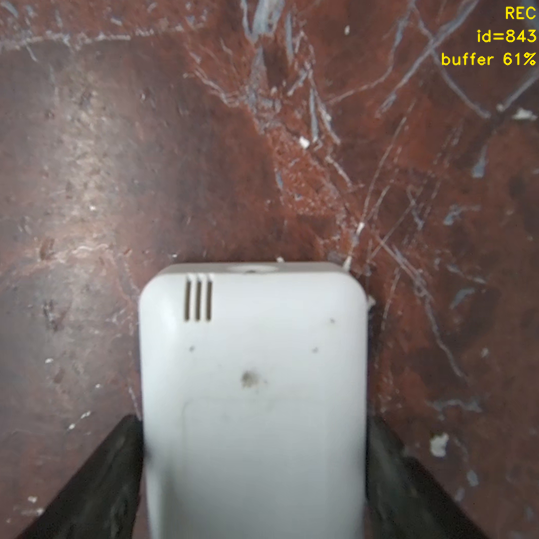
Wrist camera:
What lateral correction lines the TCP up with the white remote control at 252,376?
right by 0.2 cm

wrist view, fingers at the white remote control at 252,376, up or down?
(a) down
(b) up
b

